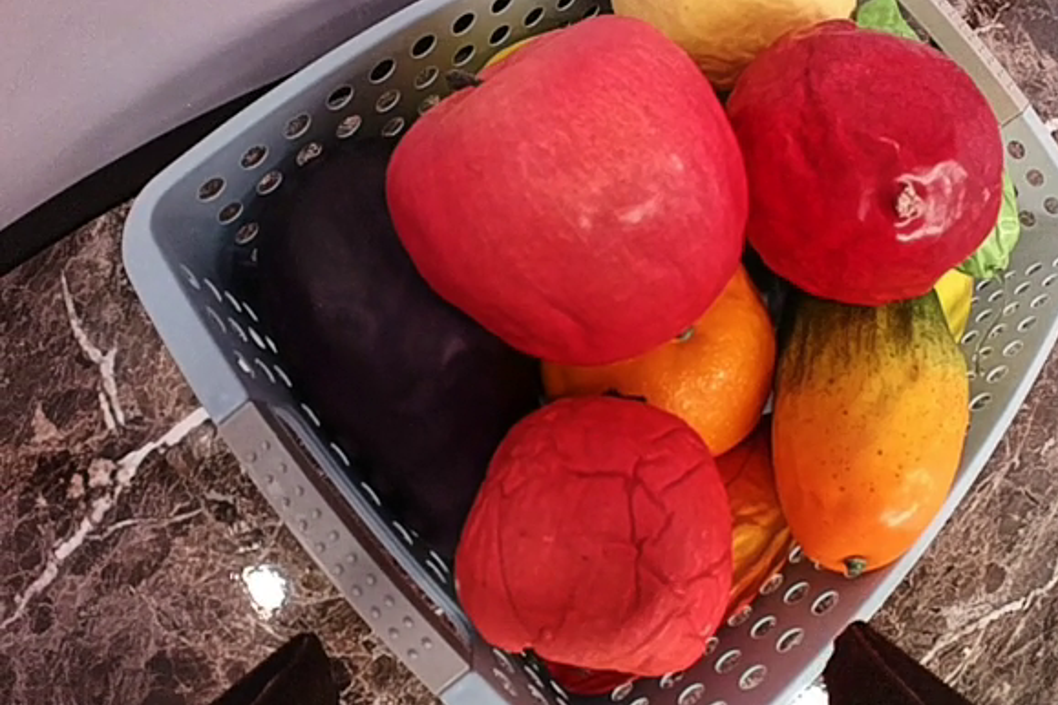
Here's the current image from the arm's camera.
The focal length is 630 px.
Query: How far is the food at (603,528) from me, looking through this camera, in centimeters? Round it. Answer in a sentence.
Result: From the viewpoint of this photo, the food at (603,528) is 12 cm away.
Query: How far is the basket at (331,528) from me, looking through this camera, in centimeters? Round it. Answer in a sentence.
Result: From the viewpoint of this photo, the basket at (331,528) is 13 cm away.
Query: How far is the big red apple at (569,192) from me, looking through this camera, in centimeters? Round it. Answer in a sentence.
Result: From the viewpoint of this photo, the big red apple at (569,192) is 10 cm away.
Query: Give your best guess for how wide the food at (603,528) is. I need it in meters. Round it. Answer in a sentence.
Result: To grasp the food at (603,528), the gripper must open about 0.06 m.
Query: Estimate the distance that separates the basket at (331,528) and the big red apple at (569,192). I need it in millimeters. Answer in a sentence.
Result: The estimated distance from the big red apple at (569,192) to the basket at (331,528) is 88 mm.
